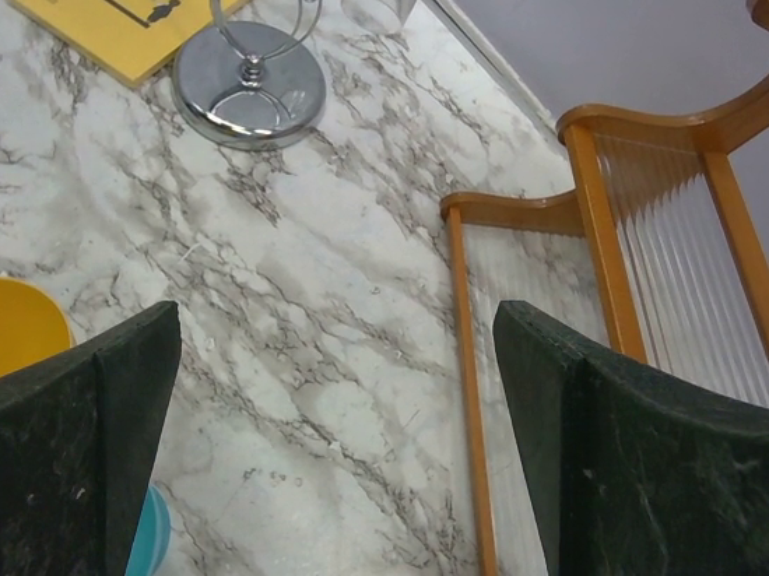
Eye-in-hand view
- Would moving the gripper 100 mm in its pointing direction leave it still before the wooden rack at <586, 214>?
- Yes.
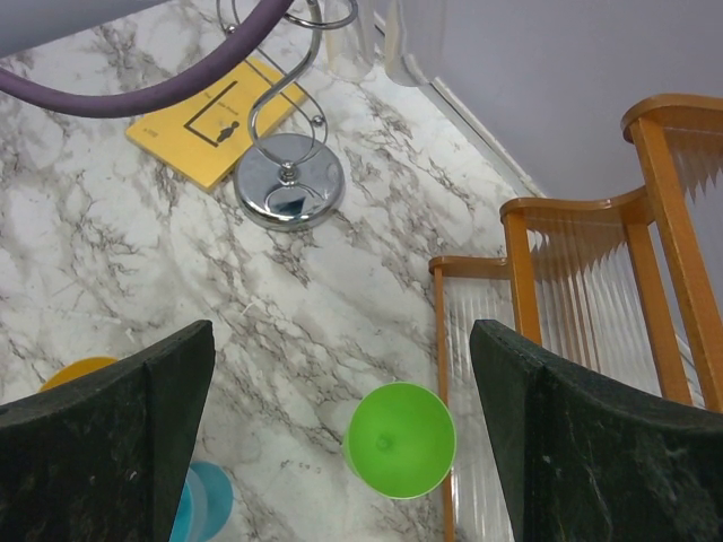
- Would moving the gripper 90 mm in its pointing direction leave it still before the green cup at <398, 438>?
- No.
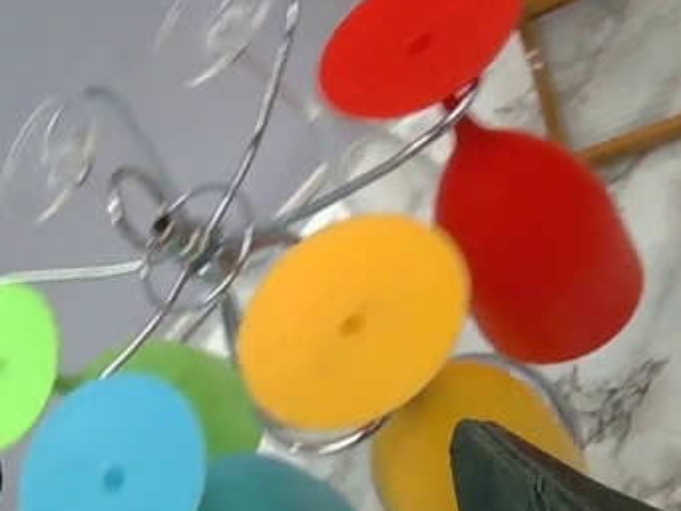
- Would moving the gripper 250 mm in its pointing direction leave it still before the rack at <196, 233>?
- No.
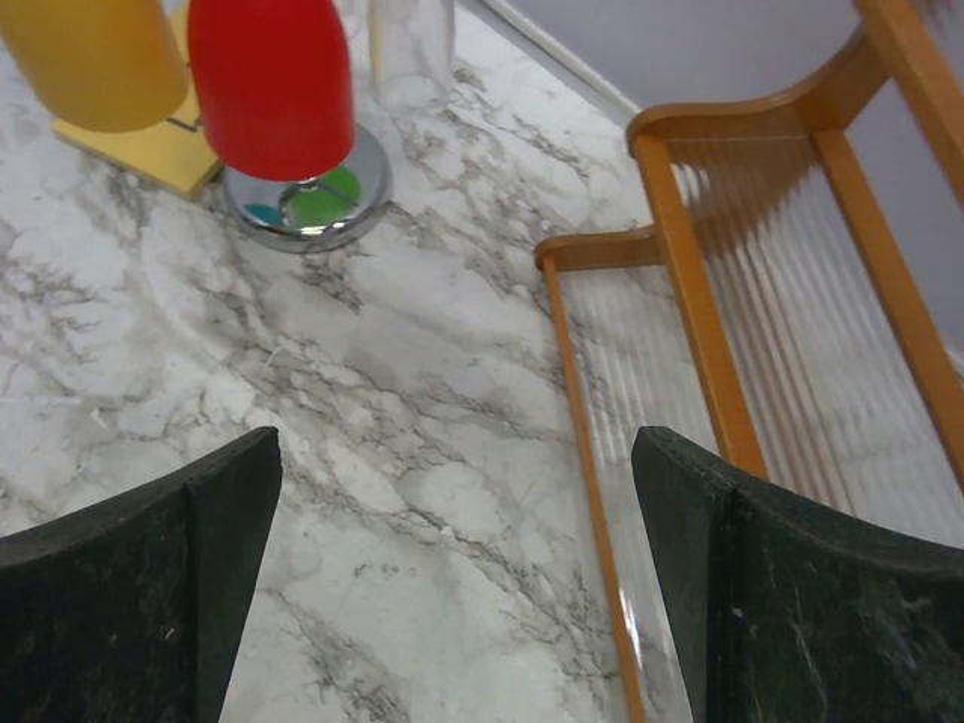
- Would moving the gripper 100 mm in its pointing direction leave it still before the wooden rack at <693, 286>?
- Yes.
